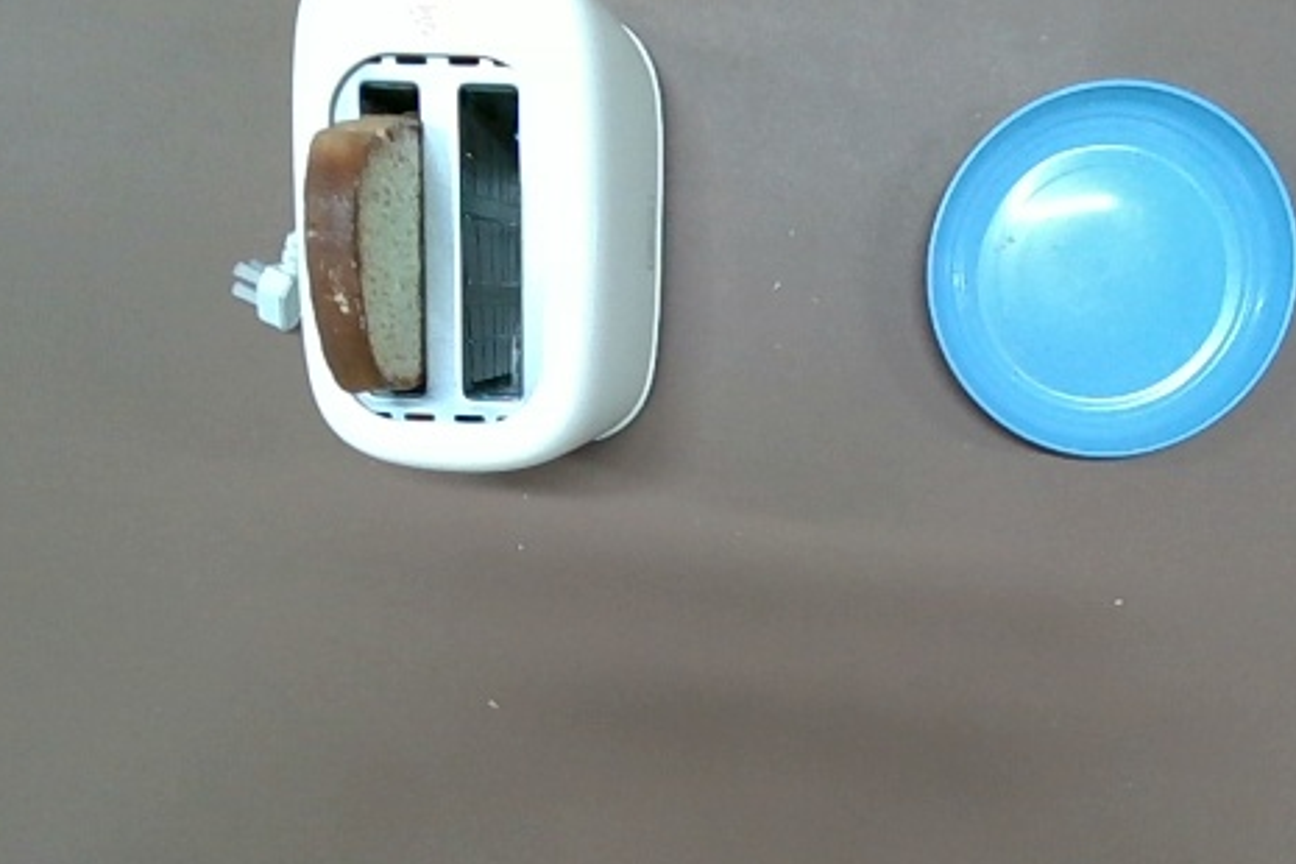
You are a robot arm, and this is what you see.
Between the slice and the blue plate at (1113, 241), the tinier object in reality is the slice.
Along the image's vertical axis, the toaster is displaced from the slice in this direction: up.
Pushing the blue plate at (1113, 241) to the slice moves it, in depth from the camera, closer
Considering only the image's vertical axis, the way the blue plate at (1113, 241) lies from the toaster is down.
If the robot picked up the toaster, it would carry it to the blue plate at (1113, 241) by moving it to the right in the frame.
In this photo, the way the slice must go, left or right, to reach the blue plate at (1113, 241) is right.
